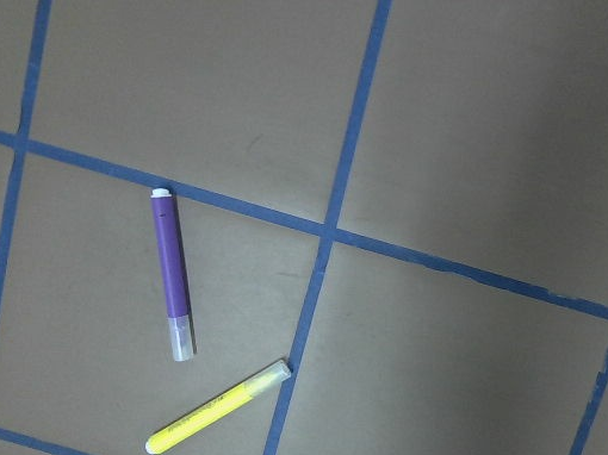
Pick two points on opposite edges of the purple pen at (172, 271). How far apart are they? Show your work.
True size ≈ 13.4 cm
Edge pixels: (161, 189), (185, 360)
Apparent size = sqrt((185 - 161)^2 + (360 - 189)^2) = 173 px
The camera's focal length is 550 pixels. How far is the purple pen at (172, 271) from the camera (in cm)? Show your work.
Distance = focal length * true size / apparent size = 550 * 13.4 / 173 = 42.6 cm
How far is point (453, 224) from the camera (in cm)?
42.4
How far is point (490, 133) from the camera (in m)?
0.413
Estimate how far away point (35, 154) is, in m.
0.421
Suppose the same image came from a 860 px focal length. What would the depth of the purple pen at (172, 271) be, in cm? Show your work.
Distance = focal length * true size / apparent size = 860 * 13.4 / 173 = 66.6 cm
